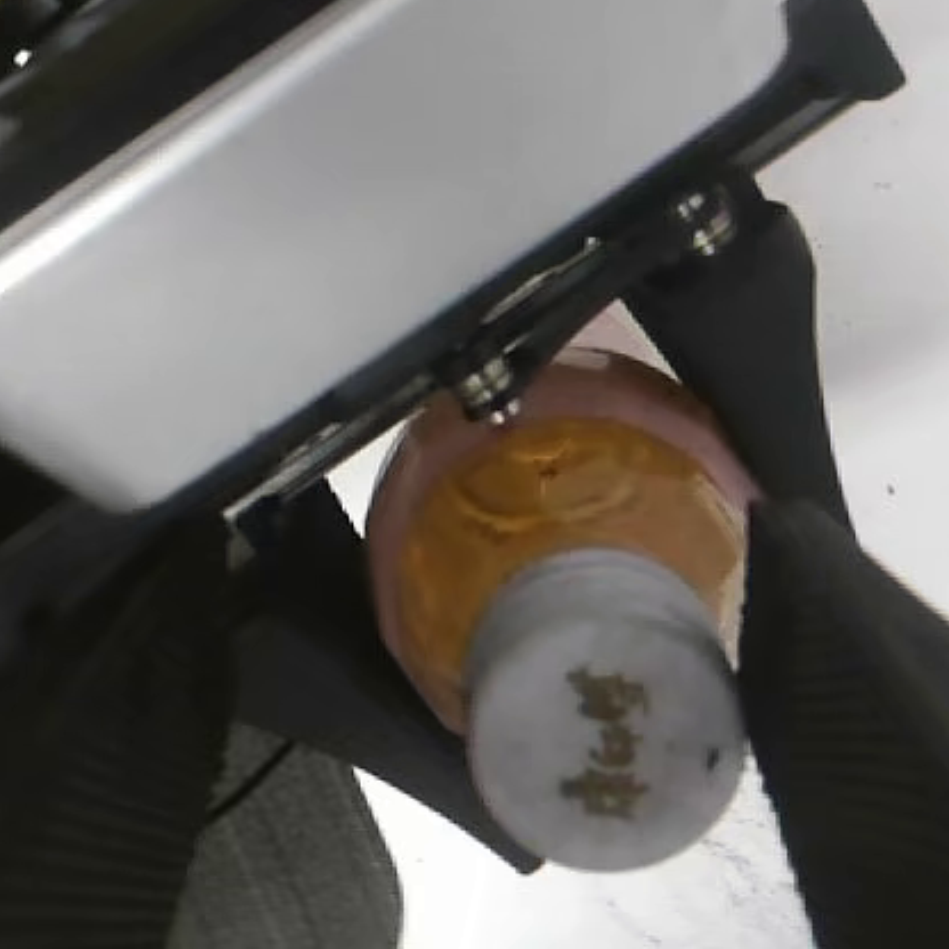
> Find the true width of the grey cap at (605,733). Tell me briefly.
1.1 inches, roughly.
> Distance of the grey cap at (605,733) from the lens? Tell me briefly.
Depth: 4.5 inches.
